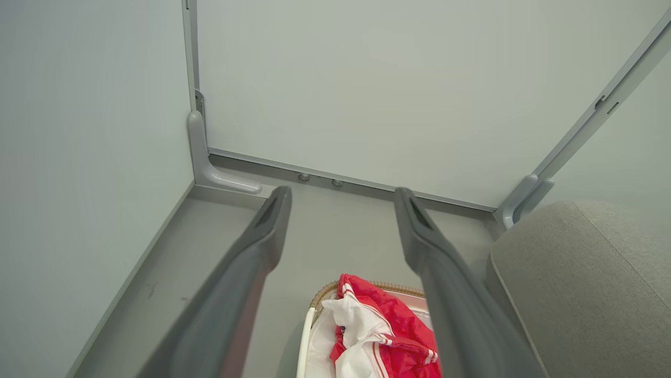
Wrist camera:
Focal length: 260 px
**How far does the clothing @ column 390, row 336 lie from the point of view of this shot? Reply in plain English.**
The clothing @ column 390, row 336 sits 39.3 cm from the camera.

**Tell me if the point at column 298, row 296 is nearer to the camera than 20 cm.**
no

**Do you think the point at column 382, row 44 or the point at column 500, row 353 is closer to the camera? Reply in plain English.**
Of the point at column 500, row 353 and the point at column 382, row 44, the one nearer the lens is the point at column 500, row 353.

